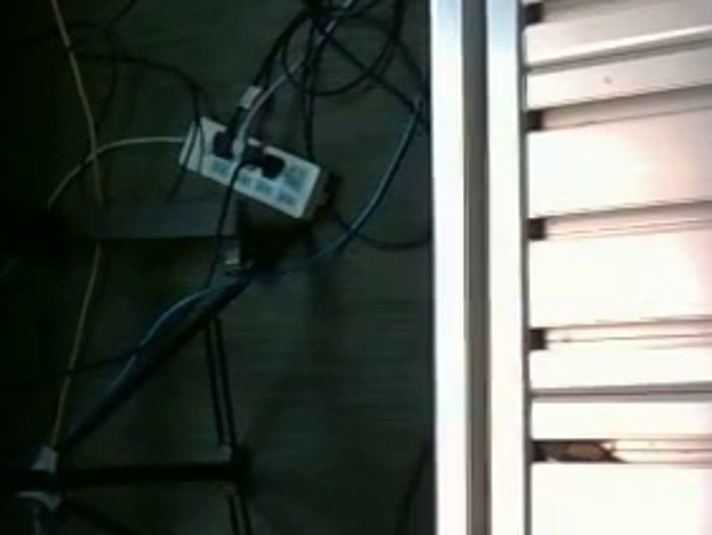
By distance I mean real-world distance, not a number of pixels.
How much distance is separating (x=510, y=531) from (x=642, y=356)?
0.077 meters

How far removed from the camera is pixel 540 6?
380mm

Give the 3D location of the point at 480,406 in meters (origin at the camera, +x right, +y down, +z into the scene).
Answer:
(0.045, 0.051, 0.363)

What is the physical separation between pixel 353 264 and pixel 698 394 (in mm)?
965

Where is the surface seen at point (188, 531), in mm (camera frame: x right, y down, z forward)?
(-224, 353, 1326)

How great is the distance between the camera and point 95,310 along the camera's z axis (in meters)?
1.481

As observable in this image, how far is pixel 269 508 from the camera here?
1285 millimetres

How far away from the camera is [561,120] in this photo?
36.8 centimetres

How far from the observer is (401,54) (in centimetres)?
130.6

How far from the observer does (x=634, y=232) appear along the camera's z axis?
34.7 cm

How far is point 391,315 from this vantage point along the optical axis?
1256mm

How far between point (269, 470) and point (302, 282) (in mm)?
247

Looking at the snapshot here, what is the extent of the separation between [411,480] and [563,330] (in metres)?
0.893

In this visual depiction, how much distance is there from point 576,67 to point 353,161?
95.2 centimetres

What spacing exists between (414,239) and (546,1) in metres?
0.887

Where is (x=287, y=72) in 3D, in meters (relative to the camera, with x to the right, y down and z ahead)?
(-0.088, -0.253, 1.373)

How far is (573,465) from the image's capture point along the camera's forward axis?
343 mm

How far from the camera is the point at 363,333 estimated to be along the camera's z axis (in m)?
1.269
